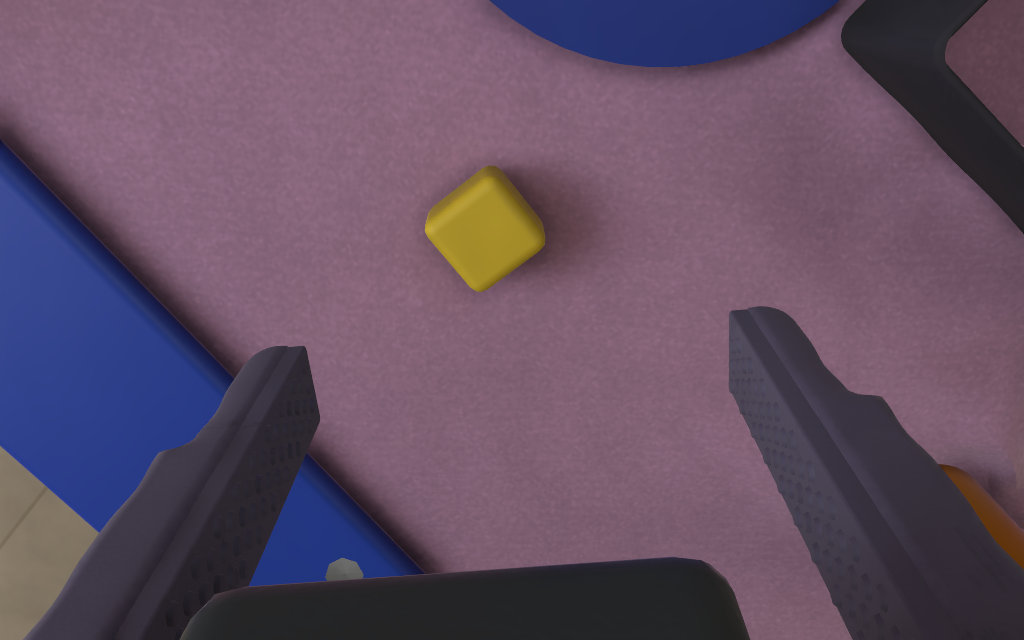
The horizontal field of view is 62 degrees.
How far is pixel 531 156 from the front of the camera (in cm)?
32.2

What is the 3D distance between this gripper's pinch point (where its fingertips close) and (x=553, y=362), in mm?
187

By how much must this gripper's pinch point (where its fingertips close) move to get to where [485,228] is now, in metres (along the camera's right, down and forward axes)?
(-0.011, -0.041, 0.137)

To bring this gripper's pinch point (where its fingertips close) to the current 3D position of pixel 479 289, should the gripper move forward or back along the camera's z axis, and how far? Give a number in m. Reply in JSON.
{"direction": "forward", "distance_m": 0.147}

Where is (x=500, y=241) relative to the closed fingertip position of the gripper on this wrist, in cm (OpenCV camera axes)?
(-0.5, -3.7, 13.9)

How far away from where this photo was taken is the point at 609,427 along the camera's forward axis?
1.202 ft

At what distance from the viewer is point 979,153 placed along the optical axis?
28.0 cm

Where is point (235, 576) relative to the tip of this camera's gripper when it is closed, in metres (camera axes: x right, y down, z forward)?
(-0.040, 0.027, -0.048)

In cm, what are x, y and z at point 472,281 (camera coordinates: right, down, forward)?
(-1.4, -1.4, 31.3)

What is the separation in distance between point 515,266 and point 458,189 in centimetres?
3.6

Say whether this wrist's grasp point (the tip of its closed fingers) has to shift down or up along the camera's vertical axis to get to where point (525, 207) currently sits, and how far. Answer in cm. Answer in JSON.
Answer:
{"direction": "up", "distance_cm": 5.0}

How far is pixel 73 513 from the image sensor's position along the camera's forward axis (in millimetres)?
1227

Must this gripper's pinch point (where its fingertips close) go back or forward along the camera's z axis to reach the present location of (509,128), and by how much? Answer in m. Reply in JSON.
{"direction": "forward", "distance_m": 0.150}

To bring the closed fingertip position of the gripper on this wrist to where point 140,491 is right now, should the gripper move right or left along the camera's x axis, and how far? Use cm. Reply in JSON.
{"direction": "left", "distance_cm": 5.4}

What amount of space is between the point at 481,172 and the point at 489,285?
4.1cm

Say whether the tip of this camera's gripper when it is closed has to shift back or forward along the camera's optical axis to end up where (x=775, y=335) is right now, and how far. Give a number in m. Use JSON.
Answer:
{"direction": "back", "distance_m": 0.019}

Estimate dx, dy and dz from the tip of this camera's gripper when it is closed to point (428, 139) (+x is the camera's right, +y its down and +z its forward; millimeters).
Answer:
(-32, -76, 151)

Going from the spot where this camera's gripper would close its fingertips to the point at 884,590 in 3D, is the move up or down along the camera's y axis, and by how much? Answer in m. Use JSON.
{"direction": "down", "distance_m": 0.020}

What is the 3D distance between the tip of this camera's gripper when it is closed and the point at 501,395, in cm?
19.3

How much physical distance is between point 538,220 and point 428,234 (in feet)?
0.138
